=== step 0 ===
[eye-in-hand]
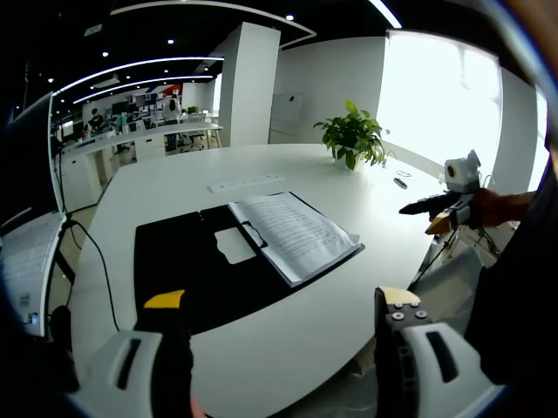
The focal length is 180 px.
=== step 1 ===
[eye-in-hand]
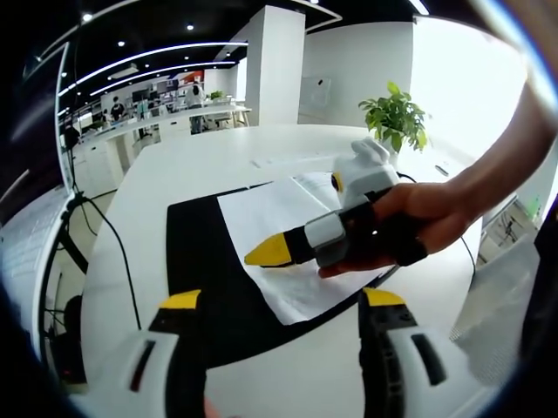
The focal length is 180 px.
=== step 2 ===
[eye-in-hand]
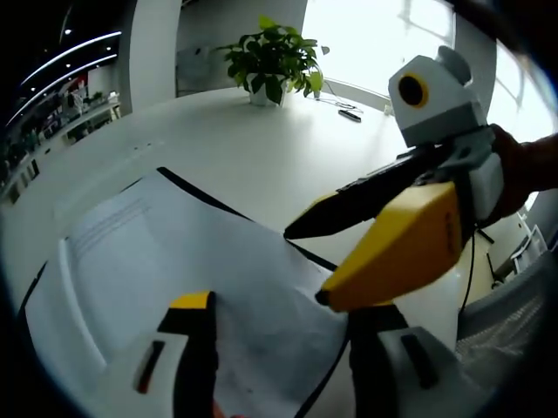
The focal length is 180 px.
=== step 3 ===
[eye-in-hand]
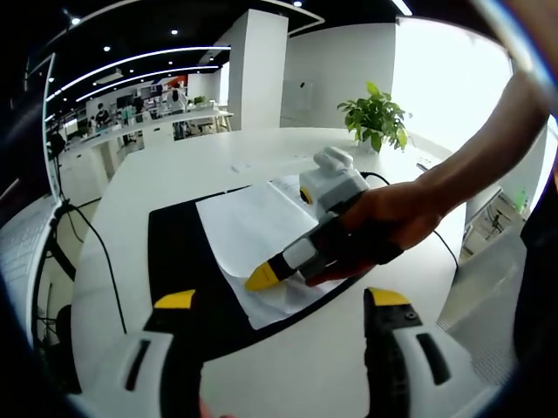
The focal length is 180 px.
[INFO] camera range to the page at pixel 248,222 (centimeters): 32.6
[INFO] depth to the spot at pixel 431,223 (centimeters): 13.5
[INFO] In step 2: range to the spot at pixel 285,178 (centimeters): 25.5
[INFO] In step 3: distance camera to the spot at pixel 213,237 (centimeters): 29.0
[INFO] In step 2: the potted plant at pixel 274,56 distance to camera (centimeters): 43.5
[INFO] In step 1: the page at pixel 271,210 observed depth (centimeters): 34.3
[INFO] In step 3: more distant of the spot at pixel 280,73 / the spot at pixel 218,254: spot at pixel 280,73
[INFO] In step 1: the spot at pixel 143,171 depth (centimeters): 49.0
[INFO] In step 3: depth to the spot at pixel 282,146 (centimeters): 76.9
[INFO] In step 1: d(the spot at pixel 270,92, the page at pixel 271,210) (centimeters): 276.8
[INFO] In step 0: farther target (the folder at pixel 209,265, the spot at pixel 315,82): spot at pixel 315,82
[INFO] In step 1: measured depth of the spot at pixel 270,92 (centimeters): 243.4
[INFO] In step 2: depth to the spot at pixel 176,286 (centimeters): 11.7
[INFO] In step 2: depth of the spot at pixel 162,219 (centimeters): 16.6
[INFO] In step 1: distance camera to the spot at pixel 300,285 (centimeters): 21.7
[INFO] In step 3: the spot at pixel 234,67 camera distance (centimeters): 224.7
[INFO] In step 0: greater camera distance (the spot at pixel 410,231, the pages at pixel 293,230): spot at pixel 410,231
